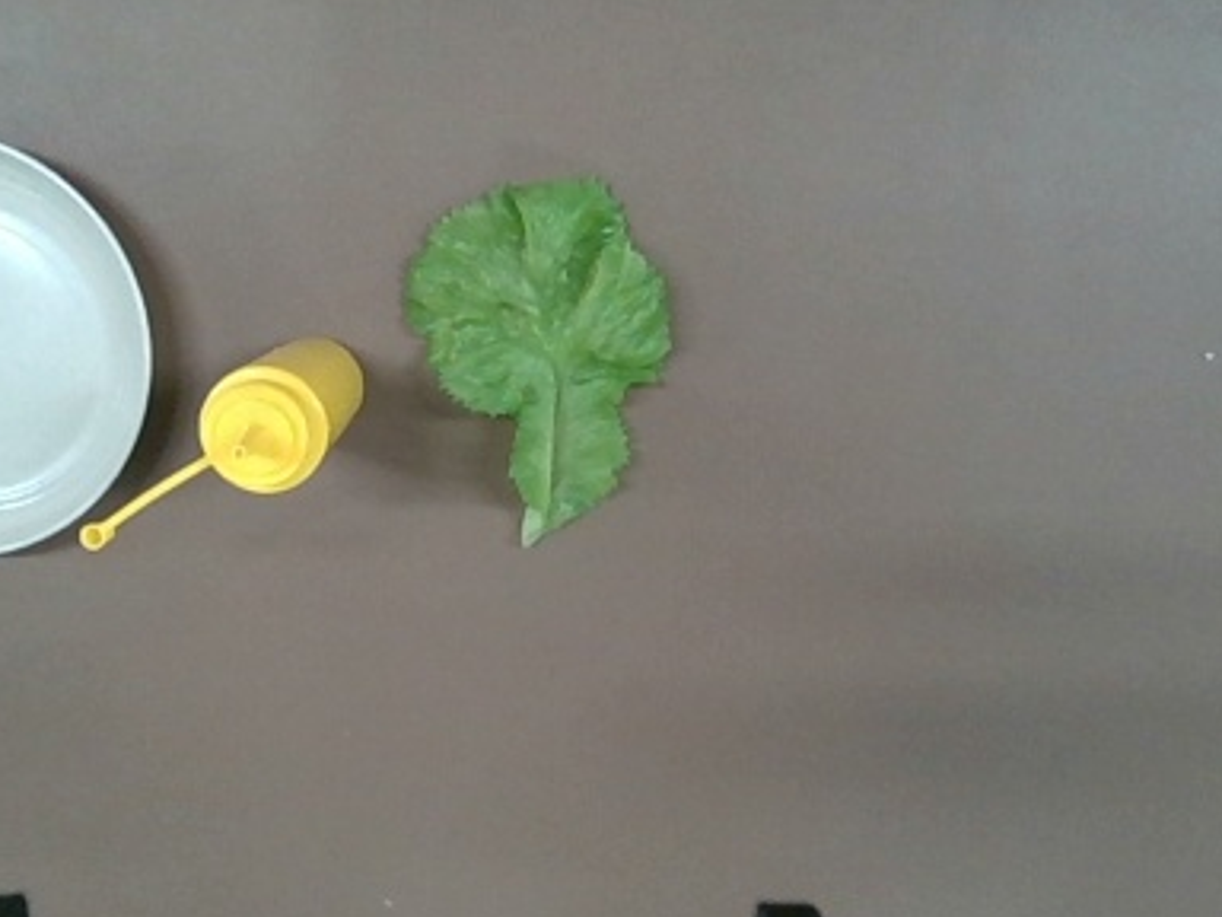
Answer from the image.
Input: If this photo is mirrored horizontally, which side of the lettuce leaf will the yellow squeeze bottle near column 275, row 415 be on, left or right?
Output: Right
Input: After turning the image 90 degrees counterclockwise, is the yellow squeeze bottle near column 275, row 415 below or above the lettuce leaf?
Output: Below
